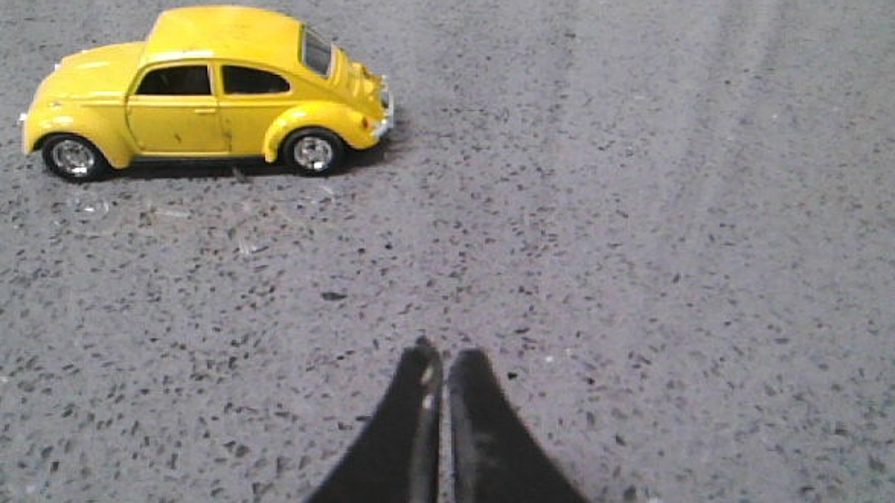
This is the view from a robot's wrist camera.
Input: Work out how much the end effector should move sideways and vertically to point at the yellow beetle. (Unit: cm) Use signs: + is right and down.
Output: -6.1, -2.7
